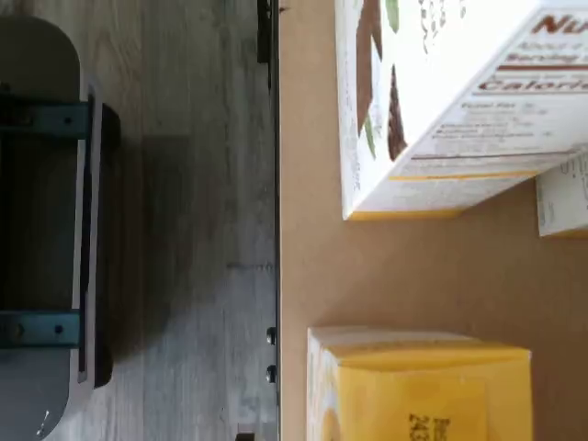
How far away does the point at (361, 285) sit from the point where this was shot, in millimetres?
Approximately 261 millimeters.

What's the depth to the point at (464, 218), in millimetres?
Approximately 267 millimeters.

Please verify whether the lens is less than 300 millimeters from the point at (411, 71). True or false?
True.

Who's closer to the camera, the point at (553, 390) or the point at (568, 132)?
The point at (568, 132).

How far away from the viewer does the point at (415, 20) sit, in millimetres?
Approximately 119 millimeters.

What's the depth to the point at (340, 27), in millimetres?
Approximately 246 millimeters.

